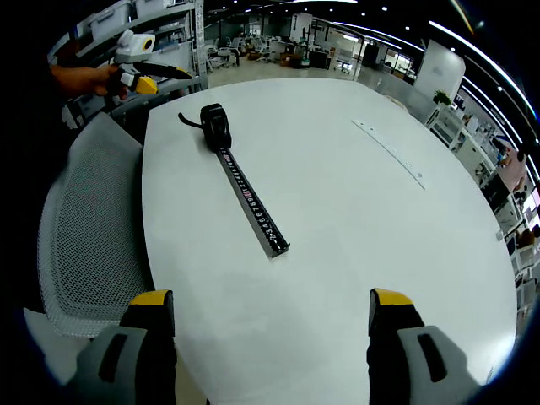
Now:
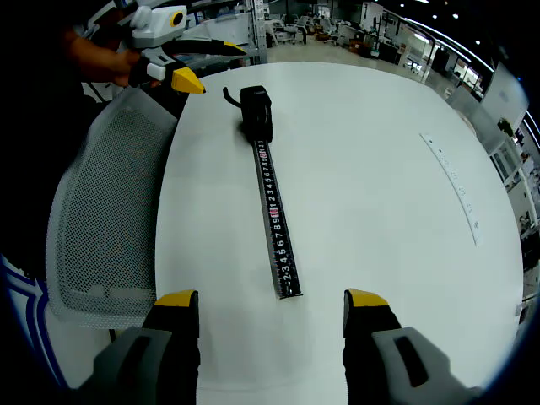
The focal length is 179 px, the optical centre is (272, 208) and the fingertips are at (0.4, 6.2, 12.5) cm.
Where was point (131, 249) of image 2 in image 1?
[122, 259]
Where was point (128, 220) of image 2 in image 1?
[115, 233]
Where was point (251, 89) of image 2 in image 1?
[210, 107]
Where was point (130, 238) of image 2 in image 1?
[119, 249]
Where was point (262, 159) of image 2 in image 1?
[228, 161]
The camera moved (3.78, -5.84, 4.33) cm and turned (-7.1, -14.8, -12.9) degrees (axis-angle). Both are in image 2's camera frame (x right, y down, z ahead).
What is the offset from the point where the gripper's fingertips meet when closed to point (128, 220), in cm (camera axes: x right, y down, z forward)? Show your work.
In image 1: (115, 233)
Lens distortion: too large to triangulate
Depth by eye ≈ 21.9 cm
Right of the camera ≈ -23.2 cm
Down from the camera ≈ 1.9 cm
Offset = (right, down, depth) − fingertips = (-23.2, 1.9, 21.9) − (0.4, 6.2, 12.5) = (-23.6, -4.3, 9.4) cm
Would the fingertips close on that exact spot? no
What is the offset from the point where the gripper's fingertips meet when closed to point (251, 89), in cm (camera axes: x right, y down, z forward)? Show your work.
In image 1: (210, 107)
Lens distortion: too large to triangulate
Depth by eye ≈ 23.0 cm
Right of the camera ≈ -3.2 cm
Down from the camera ≈ -18.4 cm
Offset = (right, down, depth) − fingertips = (-3.2, -18.4, 23.0) − (0.4, 6.2, 12.5) = (-3.6, -24.6, 10.5) cm
Would the fingertips close on that exact spot? no
